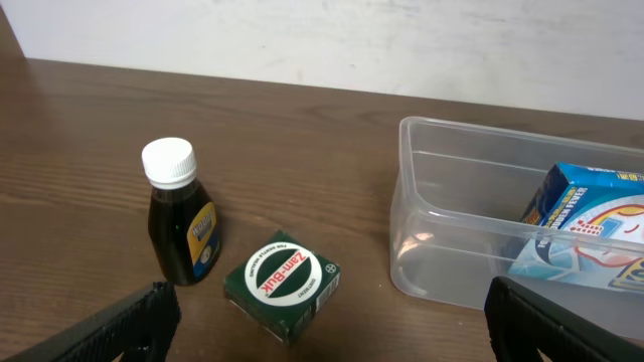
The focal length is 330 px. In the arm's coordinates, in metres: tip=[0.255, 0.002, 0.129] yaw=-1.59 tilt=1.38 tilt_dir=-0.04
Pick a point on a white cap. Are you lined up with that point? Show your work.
White cap: at (166, 155)
Spot straight below the gripper: below the image
Error right in the image ≈ -0.093 m
Error up in the image ≈ 0.113 m
Image right, in the arm's axes = (cos(yaw), sin(yaw)) = (cos(-1.59), sin(-1.59)) = (-0.019, -1.000)
Image up, in the arm's axes = (-sin(yaw), cos(yaw)) = (1.000, -0.019)
Move = error right × image right + error up × image up = -0.093 × (-0.019, -1.000) + 0.113 × (1.000, -0.019) = (0.115, 0.091) m
New position = tip + move = (0.255, 0.002) + (0.115, 0.091) = (0.370, 0.093) m
Distance to move = √(0.115² + 0.091²) = 0.147 m
Lined up (within 0.02 m)? 0.147 ≥ 0.02, so no
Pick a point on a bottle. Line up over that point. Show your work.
Bottle: at (182, 216)
Spot straight below the gripper: below the image
Error right in the image ≈ -0.085 m
Error up in the image ≈ 0.101 m
Image right, in the arm's axes = (cos(yaw), sin(yaw)) = (cos(-1.59), sin(-1.59)) = (-0.019, -1.000)
Image up, in the arm's axes = (-sin(yaw), cos(yaw)) = (1.000, -0.019)
Move = error right × image right + error up × image up = -0.085 × (-0.019, -1.000) + 0.101 × (1.000, -0.019) = (0.103, 0.083) m
New position = tip + move = (0.255, 0.002) + (0.103, 0.083) = (0.358, 0.085) m
Distance to move = √(0.103² + 0.083²) = 0.132 m
Already lined up (within 0.02 m)? 0.132 ≥ 0.02, so no
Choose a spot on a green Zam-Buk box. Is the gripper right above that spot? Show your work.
Green Zam-Buk box: at (280, 286)
Spot straight below the gripper: below the image
Error right in the image ≈ -0.018 m
Error up in the image ≈ 0.084 m
Image right, in the arm's axes = (cos(yaw), sin(yaw)) = (cos(-1.59), sin(-1.59)) = (-0.019, -1.000)
Image up, in the arm's axes = (-sin(yaw), cos(yaw)) = (1.000, -0.019)
Move = error right × image right + error up × image up = -0.018 × (-0.019, -1.000) + 0.084 × (1.000, -0.019) = (0.084, 0.016) m
New position = tip + move = (0.255, 0.002) + (0.084, 0.016) = (0.339, 0.018) m
Distance to move = √(0.084² + 0.016²) = 0.086 m
Lined up (within 0.02 m)? 0.086 ≥ 0.02, so no
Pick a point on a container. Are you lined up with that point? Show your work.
Container: at (475, 167)
Spot straight below the gripper: below the image
Error right in the image ≈ 0.152 m
Error up in the image ≈ 0.197 m
Image right, in the arm's axes = (cos(yaw), sin(yaw)) = (cos(-1.59), sin(-1.59)) = (-0.019, -1.000)
Image up, in the arm's axes = (-sin(yaw), cos(yaw)) = (1.000, -0.019)
Move = error right × image right + error up × image up = 0.152 × (-0.019, -1.000) + 0.197 × (1.000, -0.019) = (0.194, -0.156) m
New position = tip + move = (0.255, 0.002) + (0.194, -0.156) = (0.449, -0.154) m
Distance to move = √(0.194² + (-0.156)²) = 0.249 m
Lined up (within 0.02 m)? 0.249 ≥ 0.02, so no
